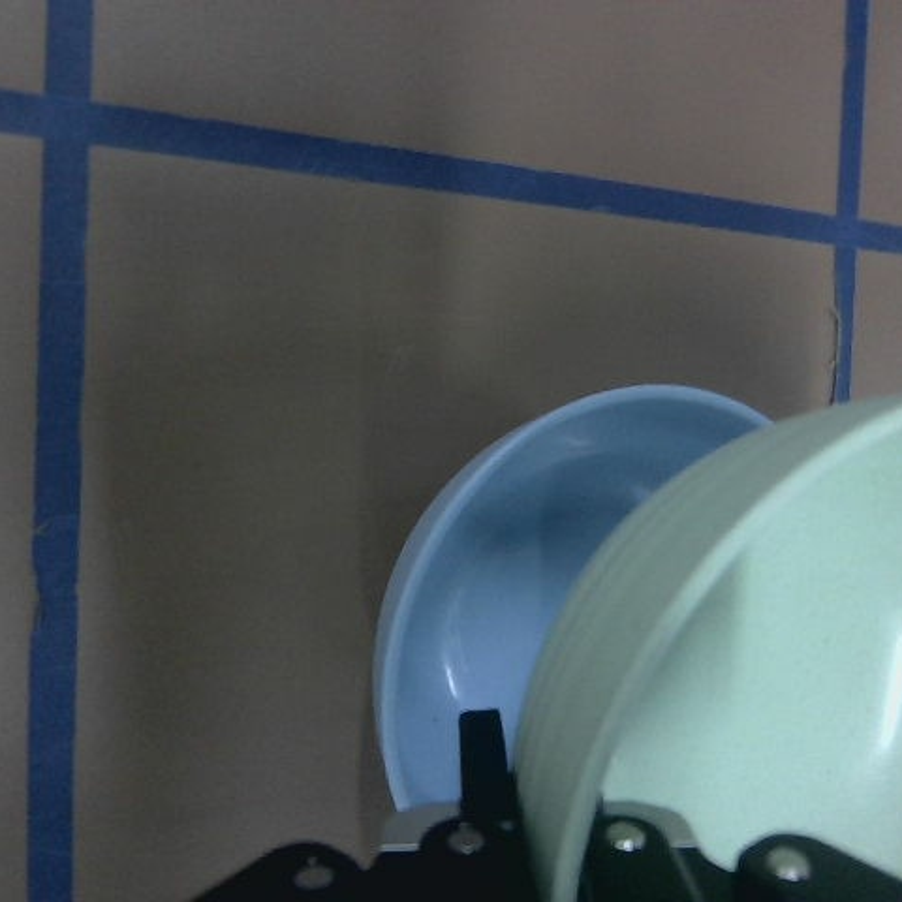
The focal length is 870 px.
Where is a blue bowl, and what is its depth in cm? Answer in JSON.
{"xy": [489, 564], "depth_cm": 23.4}
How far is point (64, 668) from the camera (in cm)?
20.8
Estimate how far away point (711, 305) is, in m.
0.273
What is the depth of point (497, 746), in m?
0.143
